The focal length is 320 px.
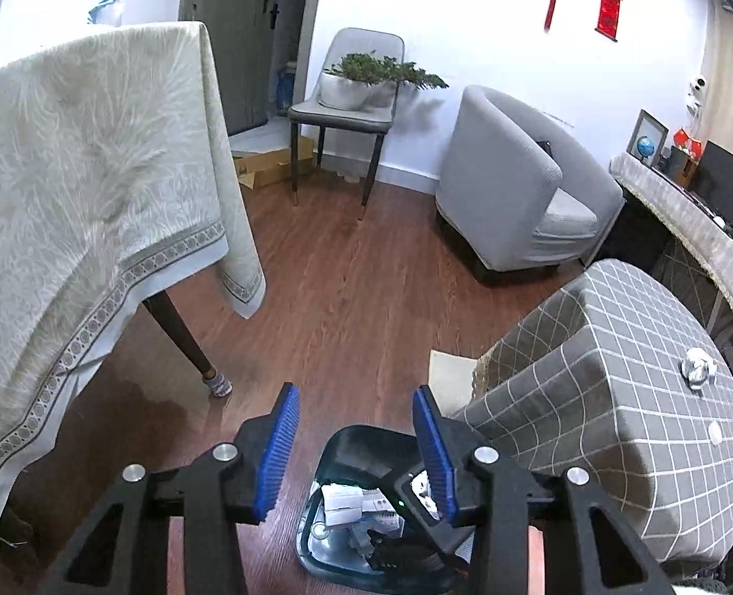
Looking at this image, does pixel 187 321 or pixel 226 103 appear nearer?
pixel 187 321

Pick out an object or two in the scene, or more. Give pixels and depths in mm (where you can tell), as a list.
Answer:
- wooden plank floor (358, 288): 1026 mm
- grey upholstered tub armchair (516, 189): 898 mm
- crumpled white wad (697, 367)
- grey dining chair (341, 120): 1080 mm

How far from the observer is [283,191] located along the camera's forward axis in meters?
1.438

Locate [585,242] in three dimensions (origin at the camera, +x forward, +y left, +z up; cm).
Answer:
(117.1, -97.1, 25.1)

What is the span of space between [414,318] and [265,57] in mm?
2314

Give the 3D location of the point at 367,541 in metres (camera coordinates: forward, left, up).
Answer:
(0.472, -0.006, -0.451)

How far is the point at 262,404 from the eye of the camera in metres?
0.686

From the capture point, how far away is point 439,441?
0.087m

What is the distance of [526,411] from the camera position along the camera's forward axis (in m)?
0.318

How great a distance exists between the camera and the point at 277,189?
1.444 metres

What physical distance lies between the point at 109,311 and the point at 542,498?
1.104 feet

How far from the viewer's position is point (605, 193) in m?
1.054

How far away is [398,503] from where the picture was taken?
21.9 centimetres

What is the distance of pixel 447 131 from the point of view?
1.451 metres

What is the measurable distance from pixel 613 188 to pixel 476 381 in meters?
1.163

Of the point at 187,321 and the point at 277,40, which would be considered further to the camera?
the point at 277,40

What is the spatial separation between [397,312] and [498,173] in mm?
573

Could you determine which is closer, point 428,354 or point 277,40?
point 428,354
